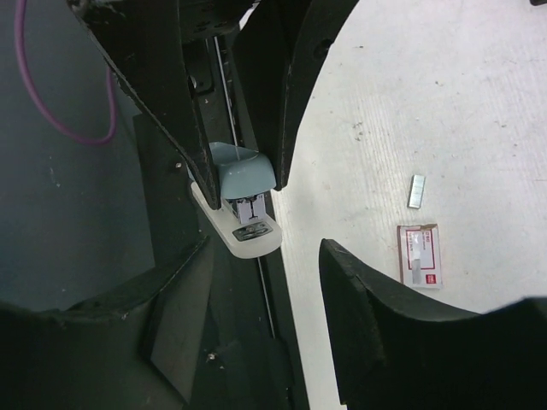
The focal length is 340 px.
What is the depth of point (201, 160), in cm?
13.7
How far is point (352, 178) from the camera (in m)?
0.389
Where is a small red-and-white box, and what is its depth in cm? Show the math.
Pixel: (419, 241)
Edge pixels: (417, 225), (422, 287)
Size in the image = sqrt((422 - 417)**2 + (287 - 225)**2) = 62 px
Actual size ~ 6.5 cm
Depth = focal length * actual size / size in the image = 340 * 6.5 / 62 = 35.6 cm
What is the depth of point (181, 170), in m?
0.435
